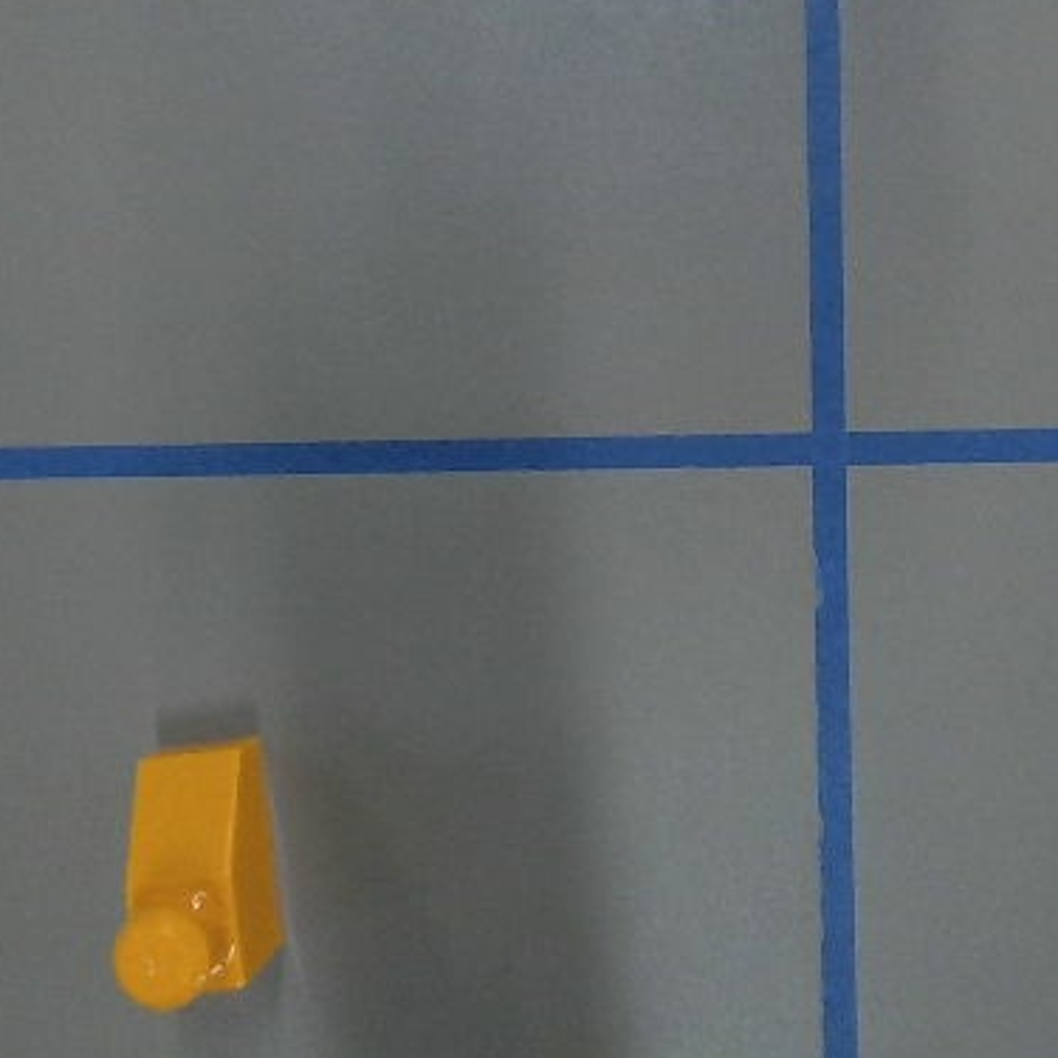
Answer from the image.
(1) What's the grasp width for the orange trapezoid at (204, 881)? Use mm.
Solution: 43 mm
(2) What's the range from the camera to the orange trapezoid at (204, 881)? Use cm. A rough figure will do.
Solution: 36 cm
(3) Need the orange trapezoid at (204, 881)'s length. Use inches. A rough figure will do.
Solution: 3 in
